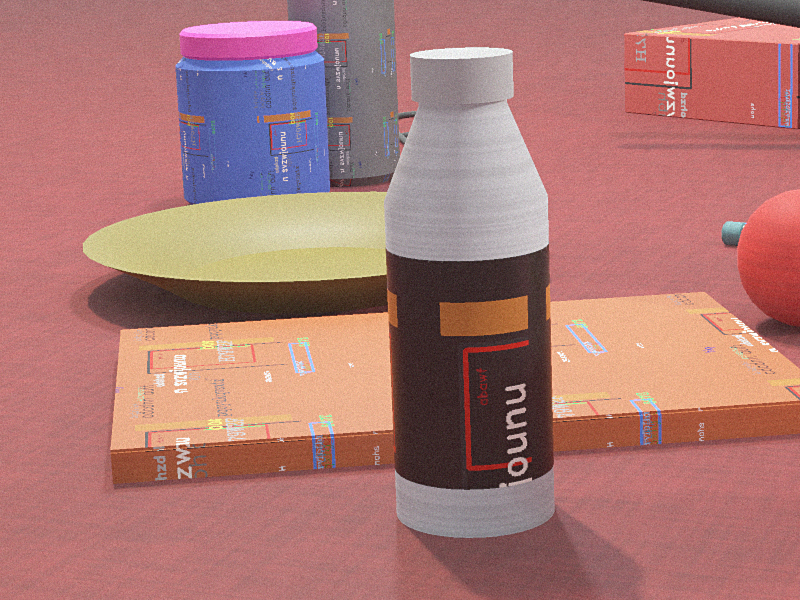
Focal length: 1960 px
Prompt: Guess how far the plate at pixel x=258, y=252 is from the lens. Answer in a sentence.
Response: The plate at pixel x=258, y=252 appears at a camera distance of 982 millimeters.

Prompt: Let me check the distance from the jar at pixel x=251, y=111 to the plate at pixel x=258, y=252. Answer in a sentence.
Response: The direct distance between the jar at pixel x=251, y=111 and the plate at pixel x=258, y=252 works out to 133 millimeters.

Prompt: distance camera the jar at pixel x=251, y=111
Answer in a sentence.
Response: The image puts the jar at pixel x=251, y=111 at a depth of 1087 millimeters.

